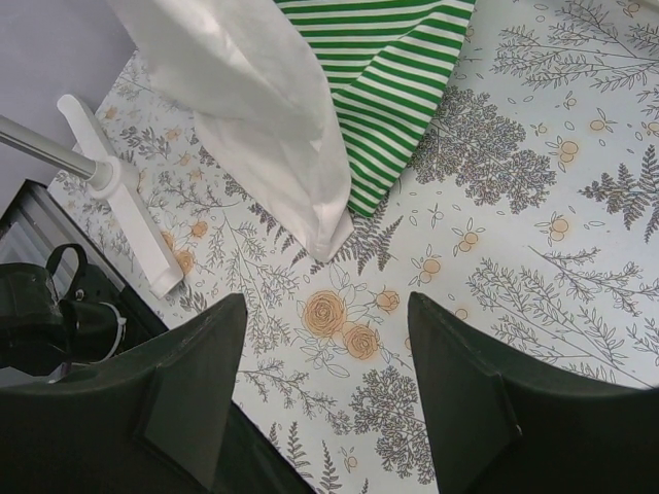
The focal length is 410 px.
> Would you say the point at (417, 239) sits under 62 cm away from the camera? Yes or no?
Yes
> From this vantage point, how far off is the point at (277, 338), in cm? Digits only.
35.9
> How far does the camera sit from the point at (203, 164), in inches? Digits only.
17.8
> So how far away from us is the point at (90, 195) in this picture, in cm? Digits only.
52.7
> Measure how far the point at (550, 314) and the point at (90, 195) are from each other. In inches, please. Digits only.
21.3
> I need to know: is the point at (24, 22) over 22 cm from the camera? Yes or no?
Yes
